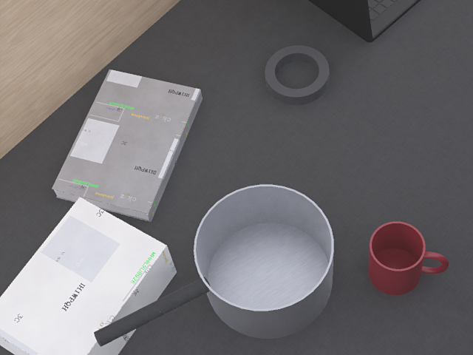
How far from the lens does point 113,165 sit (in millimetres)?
1523

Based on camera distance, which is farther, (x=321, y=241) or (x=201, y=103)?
(x=201, y=103)

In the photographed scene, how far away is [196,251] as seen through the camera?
134.2 centimetres

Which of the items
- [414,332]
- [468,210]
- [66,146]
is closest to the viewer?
[414,332]

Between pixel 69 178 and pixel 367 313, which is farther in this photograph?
pixel 69 178

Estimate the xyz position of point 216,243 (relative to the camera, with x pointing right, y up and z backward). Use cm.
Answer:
(-3.0, -10.2, -144.0)

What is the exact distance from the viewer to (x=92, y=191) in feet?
4.924

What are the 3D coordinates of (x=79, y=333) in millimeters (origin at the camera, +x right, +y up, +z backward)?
(-220, -218, -1308)

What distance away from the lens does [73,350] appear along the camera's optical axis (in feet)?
4.249

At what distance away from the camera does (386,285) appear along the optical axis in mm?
1369

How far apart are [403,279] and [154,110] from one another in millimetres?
512

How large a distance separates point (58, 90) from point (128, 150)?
0.584 ft

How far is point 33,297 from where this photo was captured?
134.2 centimetres

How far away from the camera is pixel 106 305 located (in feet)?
4.346

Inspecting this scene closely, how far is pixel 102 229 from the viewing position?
4.553ft

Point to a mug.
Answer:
[399, 254]

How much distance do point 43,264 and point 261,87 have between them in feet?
1.621

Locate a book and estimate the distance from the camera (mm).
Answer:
(128,144), 1540 mm

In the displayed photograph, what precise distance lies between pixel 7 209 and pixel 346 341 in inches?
23.46
